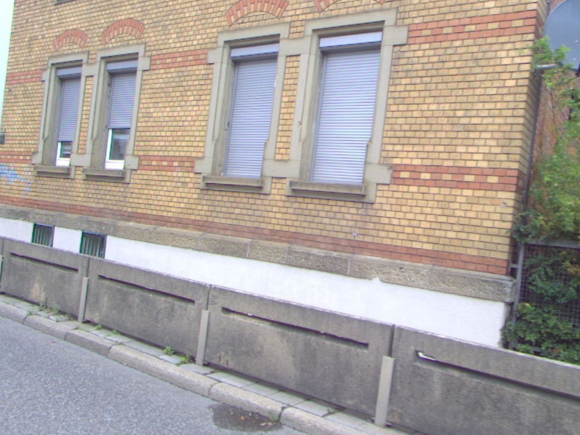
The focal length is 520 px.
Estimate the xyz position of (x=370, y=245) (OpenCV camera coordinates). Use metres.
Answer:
(0.98, 0.33, 6.21)

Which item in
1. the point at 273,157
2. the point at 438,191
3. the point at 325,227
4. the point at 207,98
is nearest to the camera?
the point at 438,191

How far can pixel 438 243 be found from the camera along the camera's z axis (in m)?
5.66

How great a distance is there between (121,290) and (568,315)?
492 centimetres

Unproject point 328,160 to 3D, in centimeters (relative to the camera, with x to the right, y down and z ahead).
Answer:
(52, -73, 698)

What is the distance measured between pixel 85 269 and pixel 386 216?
148 inches

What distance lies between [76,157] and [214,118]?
3583 mm

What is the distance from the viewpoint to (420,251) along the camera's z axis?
19.0 ft

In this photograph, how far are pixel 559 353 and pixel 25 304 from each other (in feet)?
22.2

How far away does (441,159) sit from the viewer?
226 inches

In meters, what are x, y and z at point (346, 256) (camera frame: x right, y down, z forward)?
(0.71, 0.47, 6.36)

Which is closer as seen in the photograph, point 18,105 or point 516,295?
point 516,295

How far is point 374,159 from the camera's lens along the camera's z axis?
6.27 m

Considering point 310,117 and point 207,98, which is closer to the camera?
point 310,117

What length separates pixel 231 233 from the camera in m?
7.68

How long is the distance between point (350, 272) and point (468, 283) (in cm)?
149

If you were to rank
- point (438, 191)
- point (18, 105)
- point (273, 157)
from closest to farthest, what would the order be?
point (438, 191)
point (273, 157)
point (18, 105)

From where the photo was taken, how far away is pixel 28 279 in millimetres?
7572

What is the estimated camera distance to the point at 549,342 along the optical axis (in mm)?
4888

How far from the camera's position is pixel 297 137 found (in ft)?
23.1

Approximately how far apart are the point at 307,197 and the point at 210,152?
1972mm

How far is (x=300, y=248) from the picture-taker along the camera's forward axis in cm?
680
